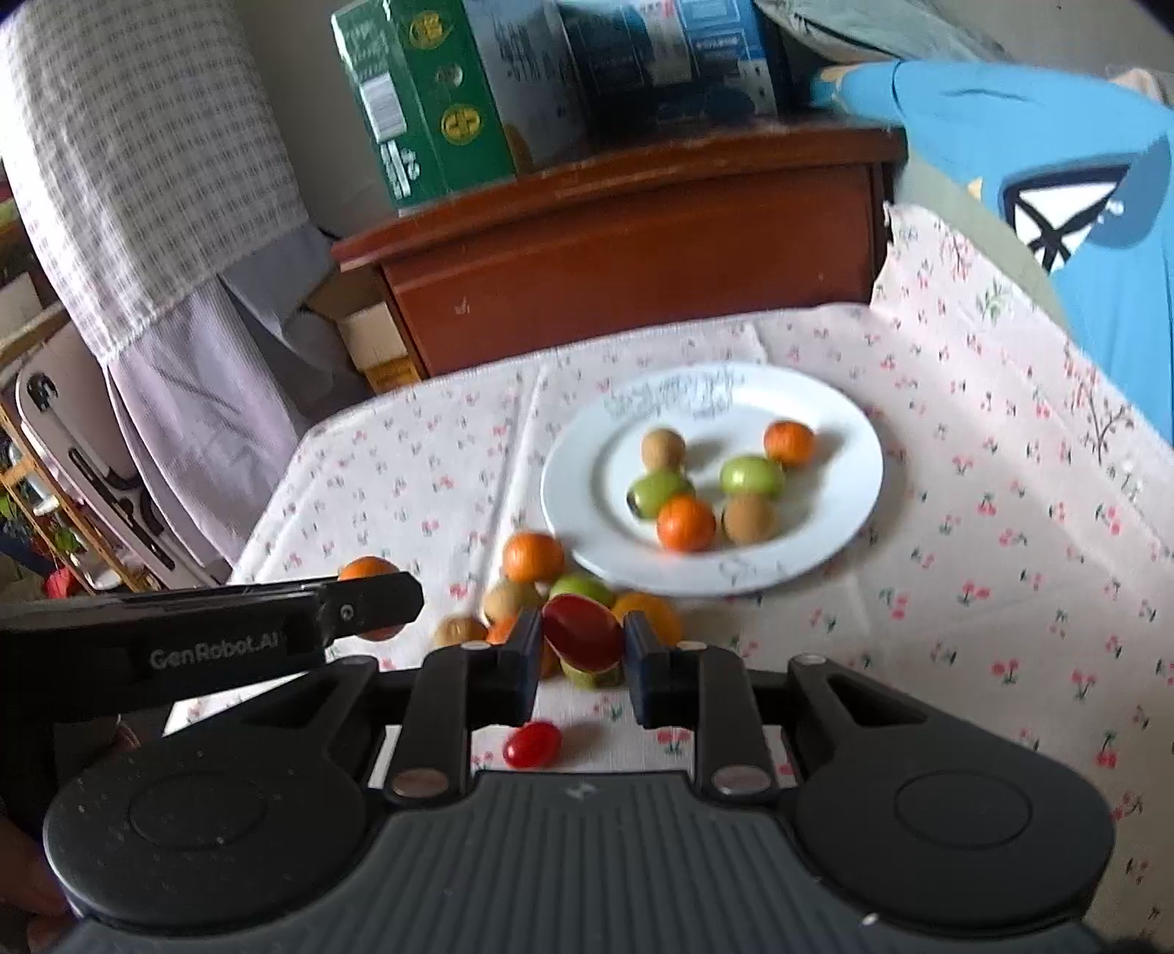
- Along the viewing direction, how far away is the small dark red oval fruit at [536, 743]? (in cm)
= 21.1
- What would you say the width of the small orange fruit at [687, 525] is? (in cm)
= 3.0
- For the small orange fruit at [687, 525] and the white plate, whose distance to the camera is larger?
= white plate
